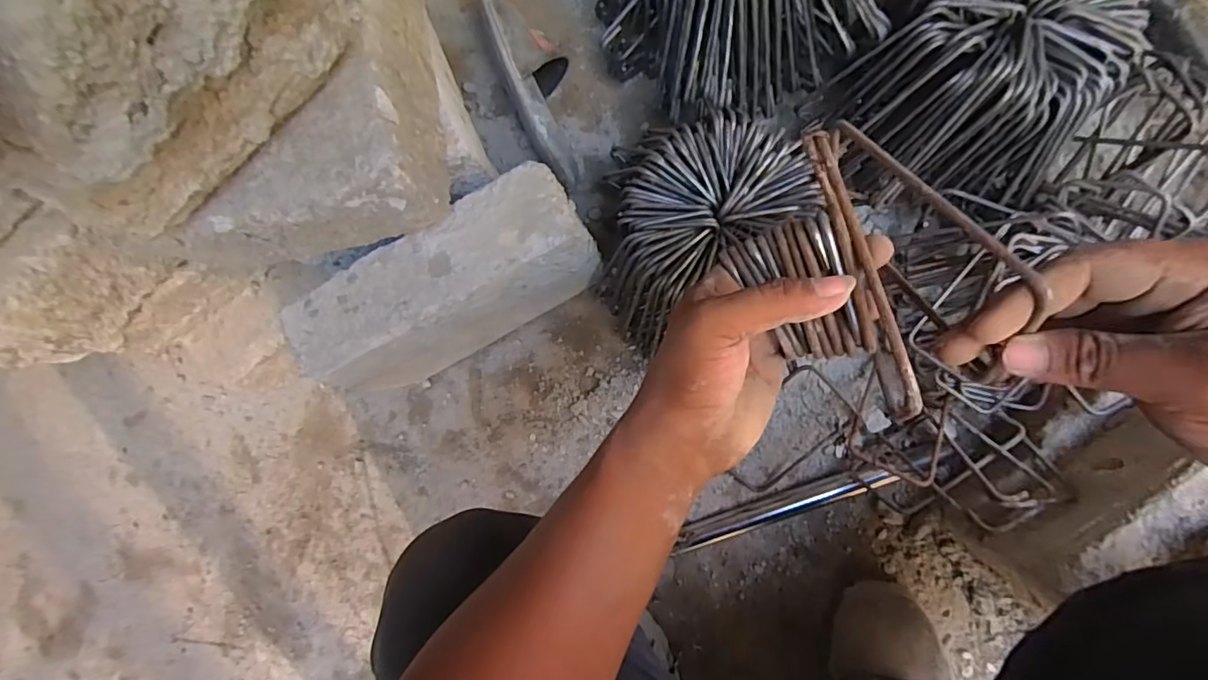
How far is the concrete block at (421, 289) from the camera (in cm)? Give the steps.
Endpoints: (305, 371), (577, 213)
Actual size: about 30.5 cm
Size in the image = sqrt((577 - 305)^2 + (371 - 213)^2) = 315 px
Focal length: about 530 px
Depth = focal length * actual size / size in the image = 530 * 30.5 / 315 = 51.3 cm
